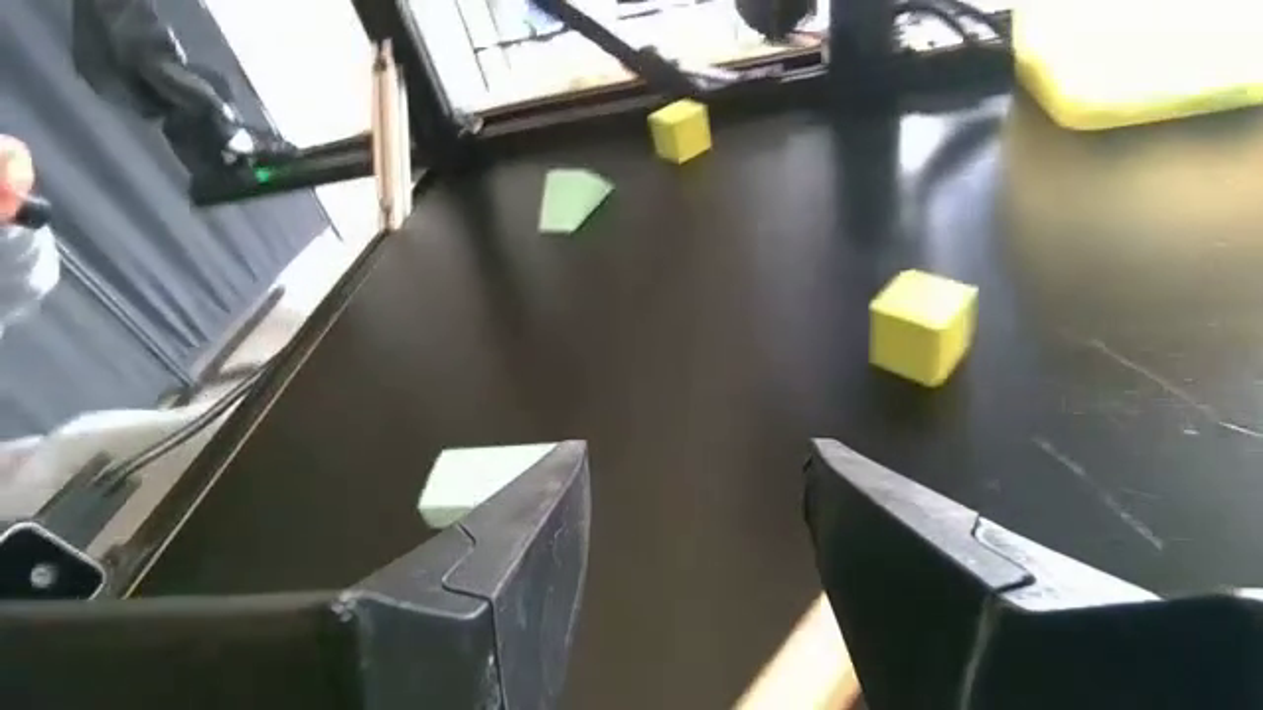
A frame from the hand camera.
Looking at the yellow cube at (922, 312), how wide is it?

4.2 centimetres

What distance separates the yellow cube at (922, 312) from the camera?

24.4 centimetres

